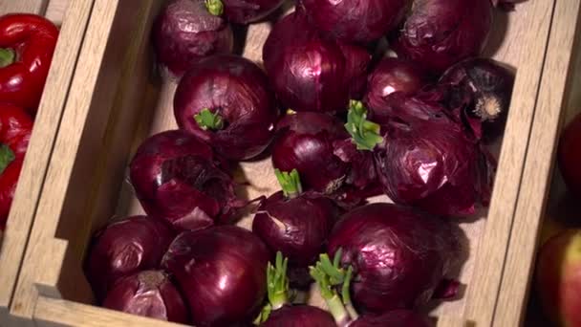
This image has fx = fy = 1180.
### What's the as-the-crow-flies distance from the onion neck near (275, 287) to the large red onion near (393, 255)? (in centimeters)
That's roughly 8.7 cm.

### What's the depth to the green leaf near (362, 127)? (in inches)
That's 33.4 in.

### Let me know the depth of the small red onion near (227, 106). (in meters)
Approximately 0.876 m.

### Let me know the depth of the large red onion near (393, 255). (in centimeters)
It's roughly 81.5 cm from the lens.

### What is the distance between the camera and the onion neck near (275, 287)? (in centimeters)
I'd estimate 83.6 cm.

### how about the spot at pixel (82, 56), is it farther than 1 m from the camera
no

